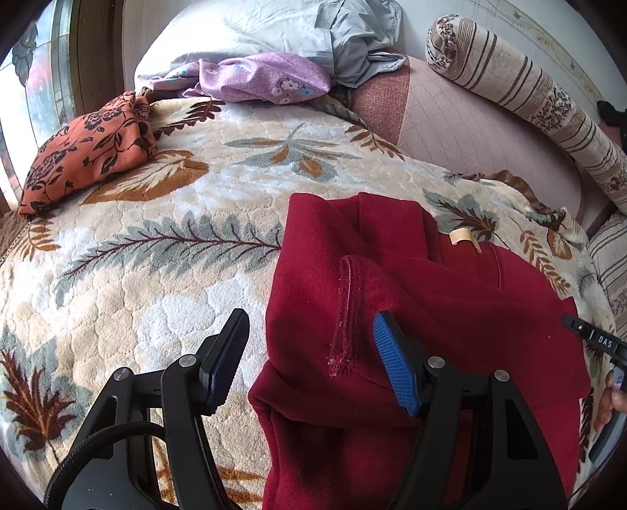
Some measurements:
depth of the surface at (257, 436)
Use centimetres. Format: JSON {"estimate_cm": 10.6}
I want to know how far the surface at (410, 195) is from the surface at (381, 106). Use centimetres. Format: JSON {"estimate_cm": 21.7}
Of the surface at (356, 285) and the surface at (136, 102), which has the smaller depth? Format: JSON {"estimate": "surface at (356, 285)"}
